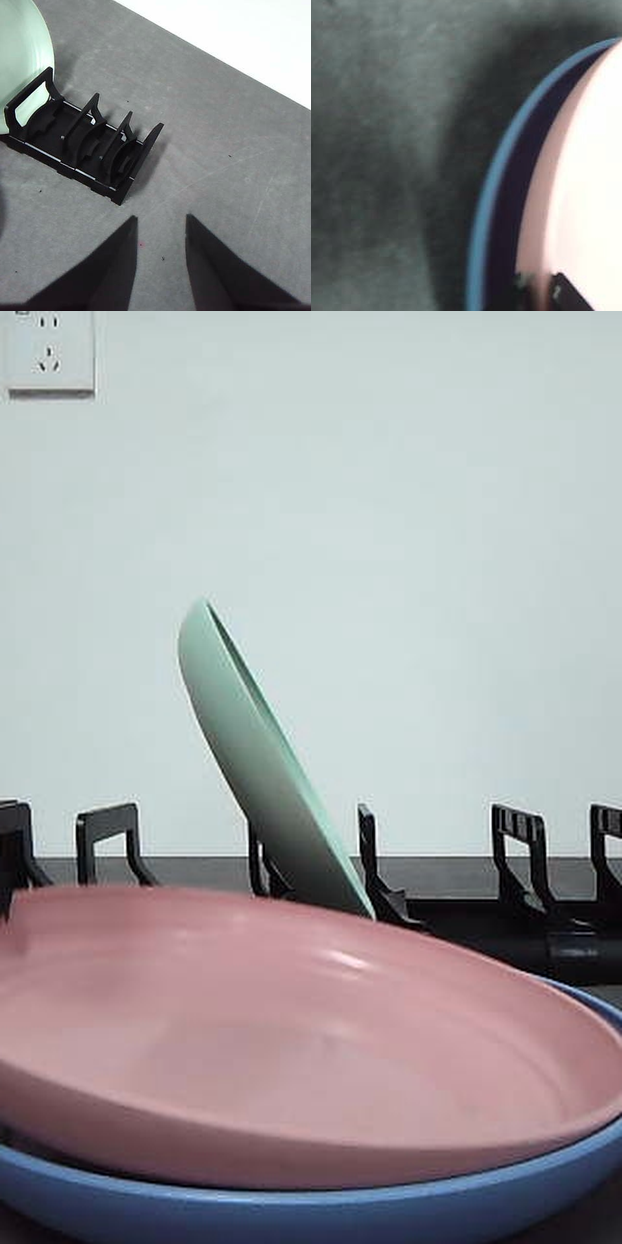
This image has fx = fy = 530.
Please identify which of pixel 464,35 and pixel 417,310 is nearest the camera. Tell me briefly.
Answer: Pixel 417,310 sits closer.
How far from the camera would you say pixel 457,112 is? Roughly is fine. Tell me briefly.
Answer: I'd say 19 centimeters.
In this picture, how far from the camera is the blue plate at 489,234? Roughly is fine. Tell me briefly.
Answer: The depth is 17 centimeters.
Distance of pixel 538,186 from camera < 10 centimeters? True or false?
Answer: false
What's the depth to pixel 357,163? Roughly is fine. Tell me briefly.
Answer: It's about 17 centimeters away.
